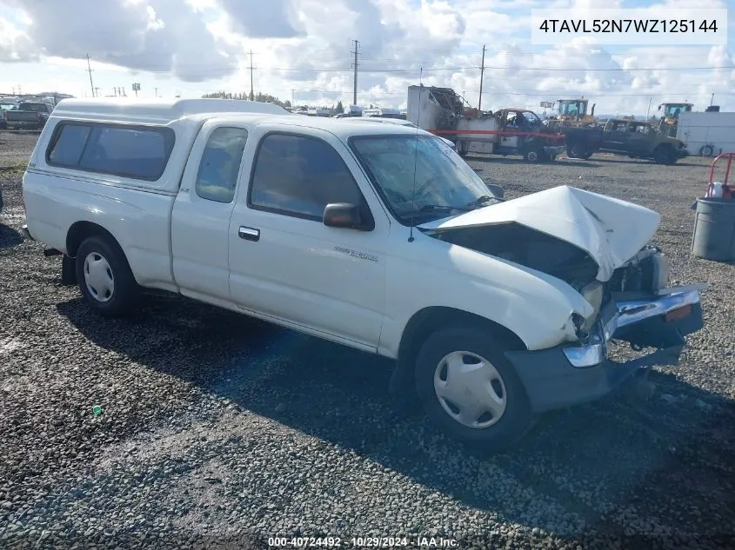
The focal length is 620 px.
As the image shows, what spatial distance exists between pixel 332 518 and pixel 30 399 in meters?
2.44

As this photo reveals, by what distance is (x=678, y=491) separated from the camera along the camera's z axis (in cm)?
337

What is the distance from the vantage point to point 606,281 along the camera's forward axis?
378 cm

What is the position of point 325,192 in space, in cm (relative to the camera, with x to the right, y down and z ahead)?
(-29, -57, 429)

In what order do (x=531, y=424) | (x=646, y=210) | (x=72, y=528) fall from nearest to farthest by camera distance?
(x=72, y=528) → (x=531, y=424) → (x=646, y=210)

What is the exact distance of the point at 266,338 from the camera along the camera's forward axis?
214 inches

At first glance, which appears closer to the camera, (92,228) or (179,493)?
(179,493)

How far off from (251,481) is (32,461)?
50.6 inches

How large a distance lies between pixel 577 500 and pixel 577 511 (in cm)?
9

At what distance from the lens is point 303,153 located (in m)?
4.45

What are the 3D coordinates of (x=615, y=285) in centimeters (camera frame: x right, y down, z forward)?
(181, 8, 456)

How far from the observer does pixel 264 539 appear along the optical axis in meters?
2.99

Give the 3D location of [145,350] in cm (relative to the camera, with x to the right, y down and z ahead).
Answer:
(-183, 62, 514)

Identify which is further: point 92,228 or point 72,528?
point 92,228

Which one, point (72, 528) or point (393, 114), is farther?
point (393, 114)

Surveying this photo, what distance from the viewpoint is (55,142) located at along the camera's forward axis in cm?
607

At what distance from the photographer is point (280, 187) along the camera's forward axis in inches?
177

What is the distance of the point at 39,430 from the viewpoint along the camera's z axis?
3.88m

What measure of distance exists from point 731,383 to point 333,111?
57628 mm

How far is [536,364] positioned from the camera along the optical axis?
3.38 m

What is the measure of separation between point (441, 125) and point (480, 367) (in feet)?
90.0

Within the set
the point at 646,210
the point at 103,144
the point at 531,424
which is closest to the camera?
the point at 531,424

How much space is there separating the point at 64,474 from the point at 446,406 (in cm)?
221
